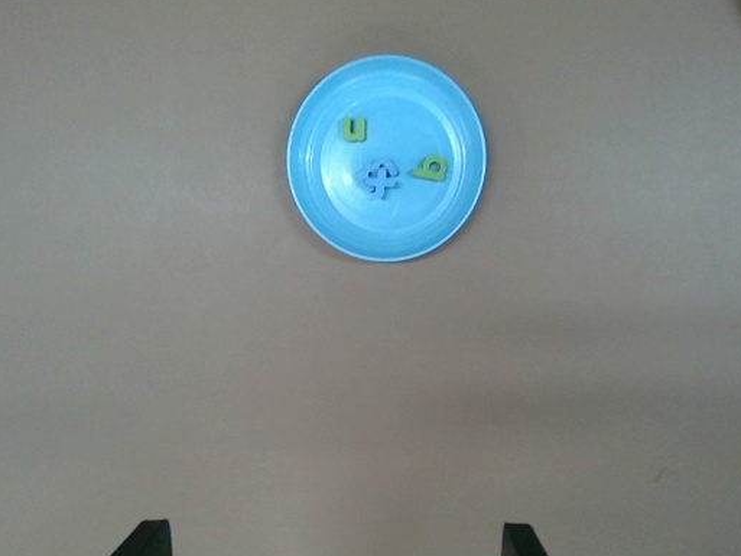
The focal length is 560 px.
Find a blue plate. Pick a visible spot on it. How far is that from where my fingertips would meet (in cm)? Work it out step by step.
Where the fingertips would meet: pixel (336, 555), depth ~ 16.4 cm
Blue plate: pixel (337, 208), depth ~ 58.1 cm
Ahead = object depth - fingertip depth = 58.1 - 16.4 = 41.7 cm
Right of the fingertips ~ -2.5 cm
Down from the fingertips ~ -20.3 cm
Total distance = sqrt(ahead**2 + right**2 + down**2) = sqrt(41.7**2 + (-2.5)**2 + (-20.3)**2) = 46.4 cm
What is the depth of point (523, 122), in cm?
57.4
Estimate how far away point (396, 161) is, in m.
0.574
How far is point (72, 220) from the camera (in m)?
0.595
